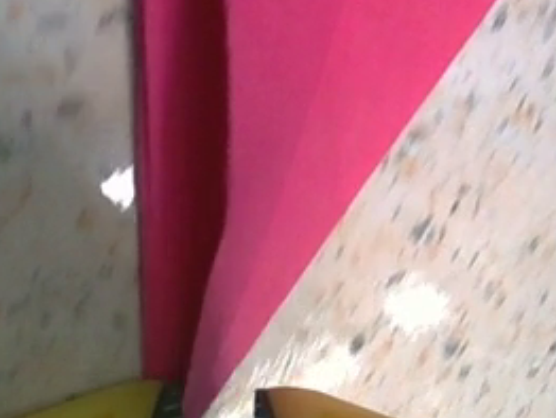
(1) How far do you reckon point [340, 317] is from point [111, 113] in inches? Roughly is fine.
Solution: That's roughly 2 inches.
(2) Answer this for the image: point [105, 73] closer to the camera than point [340, 317]? Yes or no?
Solution: Yes
(3) What's the distance to point [512, 255] from the camera position in inches? Roughly is fine.
Solution: 5 inches, roughly.
(4) Please tell me the depth of point [49, 11] as seen from the camera. (in inches) Roughly is fine.
Solution: 3 inches, roughly.
(5) How far does point [105, 73] sit from point [512, 255] in inches? Roughly is fine.
Solution: Around 3 inches, point to point.
(6) How far off is point [111, 113] from whoever took this picture in inches? Roughly is fine.
Solution: 3 inches, roughly.
(7) What's the length of the vector from point [349, 166] to point [49, 11] in inches? Roughly is fine.
Solution: Approximately 2 inches.
